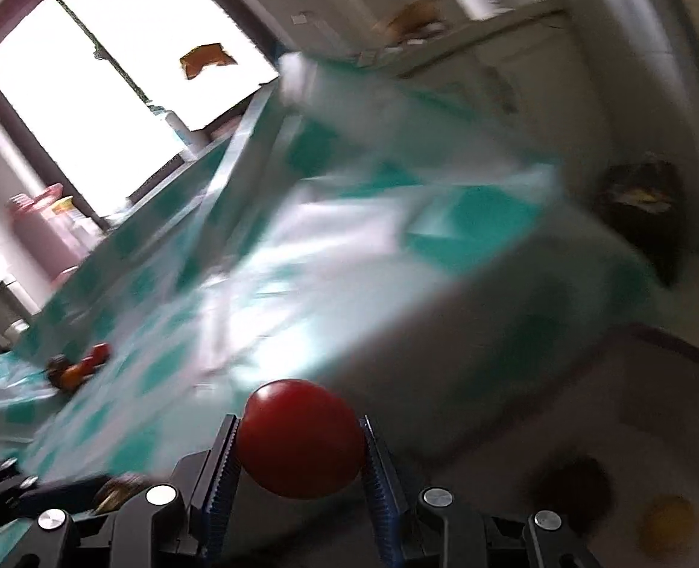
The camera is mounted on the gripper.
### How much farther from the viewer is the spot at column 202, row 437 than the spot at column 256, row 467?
The spot at column 202, row 437 is farther by 5.7 centimeters.

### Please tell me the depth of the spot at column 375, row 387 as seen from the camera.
Around 14.0 centimeters.

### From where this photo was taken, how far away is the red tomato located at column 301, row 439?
9.3 centimeters from the camera.

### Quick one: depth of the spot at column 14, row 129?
Looks like 96.3 centimeters.

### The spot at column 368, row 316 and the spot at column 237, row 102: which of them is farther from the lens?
That would be the spot at column 237, row 102.

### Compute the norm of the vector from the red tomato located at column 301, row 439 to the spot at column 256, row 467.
Best guess: 1.7 centimeters.

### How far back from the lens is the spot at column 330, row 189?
Somewhere near 31.4 centimeters.

